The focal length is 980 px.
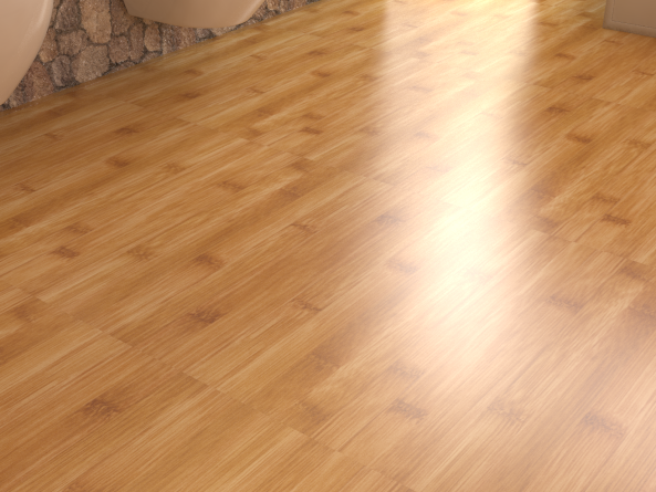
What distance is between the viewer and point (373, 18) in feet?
11.6

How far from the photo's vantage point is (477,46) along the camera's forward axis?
3237mm

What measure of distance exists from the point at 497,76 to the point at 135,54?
111cm

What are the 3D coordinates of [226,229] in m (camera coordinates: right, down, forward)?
(-0.22, -0.04, 2.10)

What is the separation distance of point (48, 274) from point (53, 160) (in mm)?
568

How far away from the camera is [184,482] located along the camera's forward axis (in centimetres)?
142

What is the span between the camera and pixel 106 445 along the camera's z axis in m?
1.48

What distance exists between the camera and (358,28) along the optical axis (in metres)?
3.42

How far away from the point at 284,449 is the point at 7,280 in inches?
29.4

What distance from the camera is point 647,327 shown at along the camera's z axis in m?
1.79

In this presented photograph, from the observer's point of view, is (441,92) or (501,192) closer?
(501,192)

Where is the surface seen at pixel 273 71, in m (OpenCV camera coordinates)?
(-0.17, -0.54, 3.01)

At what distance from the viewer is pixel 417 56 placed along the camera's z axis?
3143 mm

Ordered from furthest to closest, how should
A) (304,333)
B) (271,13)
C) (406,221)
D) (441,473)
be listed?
(271,13) > (406,221) > (304,333) > (441,473)

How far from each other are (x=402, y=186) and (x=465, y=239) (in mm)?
283

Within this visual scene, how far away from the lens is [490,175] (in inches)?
92.8

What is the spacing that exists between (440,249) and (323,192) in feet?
1.17

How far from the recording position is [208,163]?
7.89 feet

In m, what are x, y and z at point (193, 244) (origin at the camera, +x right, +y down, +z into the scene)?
(-0.28, 0.00, 2.04)

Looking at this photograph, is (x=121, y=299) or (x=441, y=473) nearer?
(x=441, y=473)

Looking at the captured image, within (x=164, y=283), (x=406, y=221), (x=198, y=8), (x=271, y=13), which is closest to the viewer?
(x=164, y=283)

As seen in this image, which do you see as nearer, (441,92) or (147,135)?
(147,135)

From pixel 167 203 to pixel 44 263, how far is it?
1.14ft
